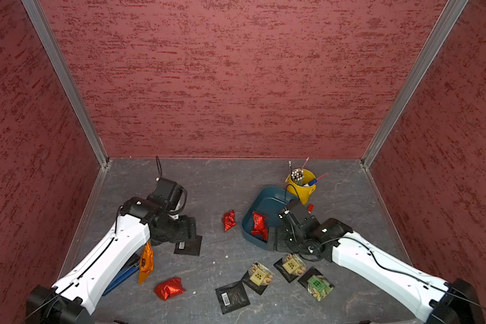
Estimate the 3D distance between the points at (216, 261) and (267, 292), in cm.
19.2
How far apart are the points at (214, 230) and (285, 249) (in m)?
0.334
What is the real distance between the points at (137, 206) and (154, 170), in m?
0.656
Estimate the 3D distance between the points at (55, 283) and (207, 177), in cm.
79.3
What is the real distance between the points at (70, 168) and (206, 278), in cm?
63.5
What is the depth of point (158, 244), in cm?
72.8
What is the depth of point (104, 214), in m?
1.055
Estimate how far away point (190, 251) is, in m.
0.957
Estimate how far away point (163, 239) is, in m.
0.680
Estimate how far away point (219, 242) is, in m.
0.979
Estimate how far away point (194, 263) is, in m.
0.931
